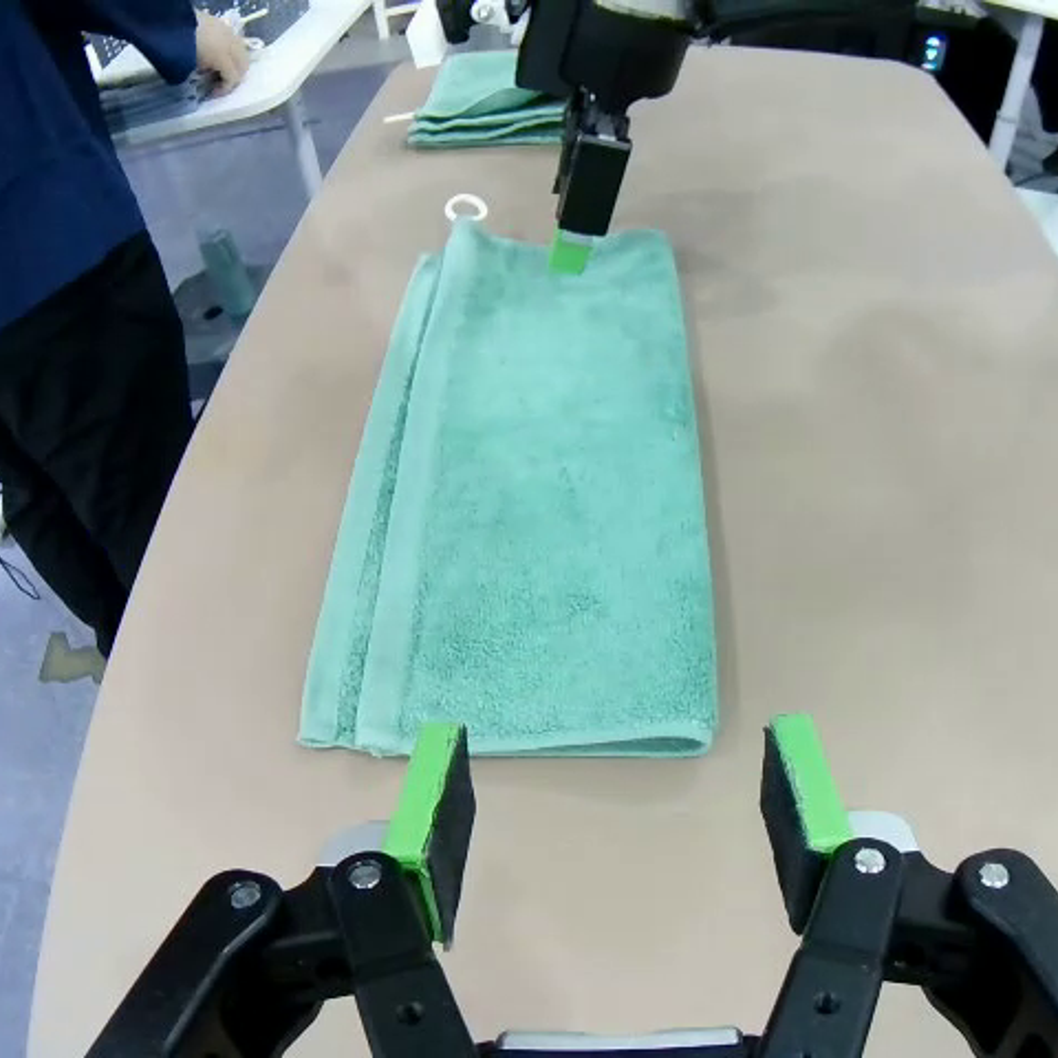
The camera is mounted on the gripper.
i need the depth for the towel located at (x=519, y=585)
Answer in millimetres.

370 mm

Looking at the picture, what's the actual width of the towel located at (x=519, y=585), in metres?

0.183 m

